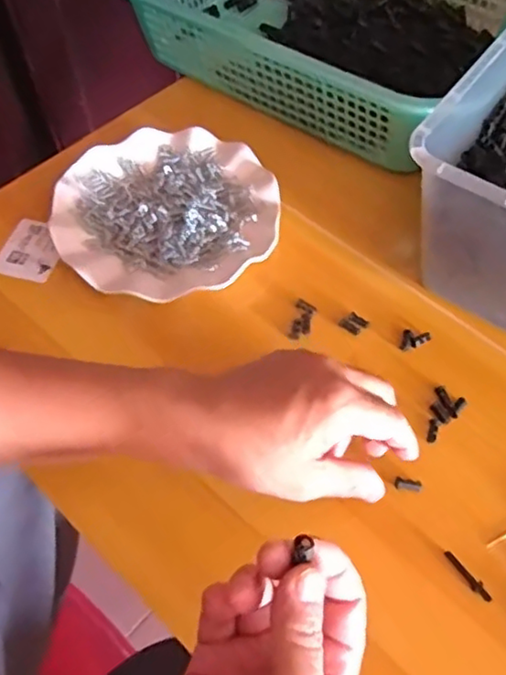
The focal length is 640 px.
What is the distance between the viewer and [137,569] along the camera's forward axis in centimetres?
47.4

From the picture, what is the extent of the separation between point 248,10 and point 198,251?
1.226 feet

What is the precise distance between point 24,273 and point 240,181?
0.645 ft

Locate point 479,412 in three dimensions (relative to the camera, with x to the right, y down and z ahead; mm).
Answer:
(159, 53, 443)

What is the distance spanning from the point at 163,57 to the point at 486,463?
497mm

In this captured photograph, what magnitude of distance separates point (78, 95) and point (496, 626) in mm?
895

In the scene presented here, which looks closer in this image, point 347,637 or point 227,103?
point 347,637

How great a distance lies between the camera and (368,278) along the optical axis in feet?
1.658

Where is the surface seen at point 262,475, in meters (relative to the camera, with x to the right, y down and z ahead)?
(0.005, 0.075, 0.350)

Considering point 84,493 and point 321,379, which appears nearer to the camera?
point 321,379

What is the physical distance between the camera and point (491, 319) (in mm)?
486

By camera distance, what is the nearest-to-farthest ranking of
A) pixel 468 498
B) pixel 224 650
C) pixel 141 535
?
pixel 224 650 < pixel 468 498 < pixel 141 535

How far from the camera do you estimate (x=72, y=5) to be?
872mm

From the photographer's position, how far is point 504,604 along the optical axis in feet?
1.242

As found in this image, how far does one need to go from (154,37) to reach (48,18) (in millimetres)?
349

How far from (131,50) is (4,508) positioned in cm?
70.5

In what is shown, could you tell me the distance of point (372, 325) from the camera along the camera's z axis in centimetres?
48.4

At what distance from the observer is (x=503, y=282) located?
0.449 metres

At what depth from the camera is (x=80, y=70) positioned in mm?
940

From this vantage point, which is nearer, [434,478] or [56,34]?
[434,478]

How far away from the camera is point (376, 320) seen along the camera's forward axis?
1.591ft

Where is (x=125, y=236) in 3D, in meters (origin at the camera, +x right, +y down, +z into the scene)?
(-0.103, -0.083, 0.521)

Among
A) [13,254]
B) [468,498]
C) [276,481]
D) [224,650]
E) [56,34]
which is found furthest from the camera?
[56,34]
